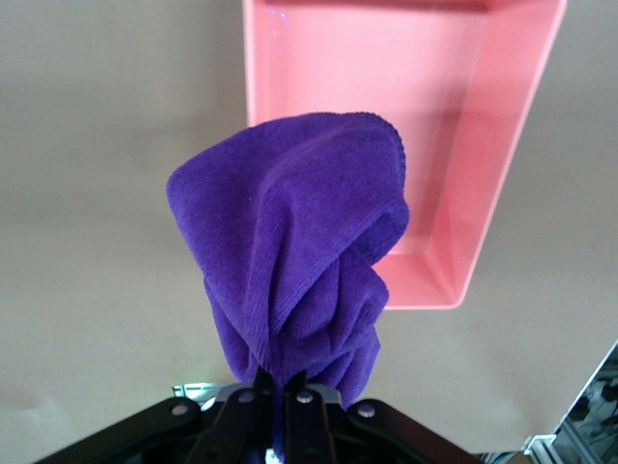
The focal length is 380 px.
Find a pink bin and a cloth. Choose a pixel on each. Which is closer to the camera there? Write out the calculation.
Pink bin: at (502, 144), depth ≈ 35.6 cm
Cloth: at (298, 261), depth ≈ 12.8 cm
Comparison: 12.8 < 35.6
Closer: cloth
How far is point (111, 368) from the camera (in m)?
0.599
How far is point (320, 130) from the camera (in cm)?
14.9
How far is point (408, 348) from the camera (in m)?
0.623
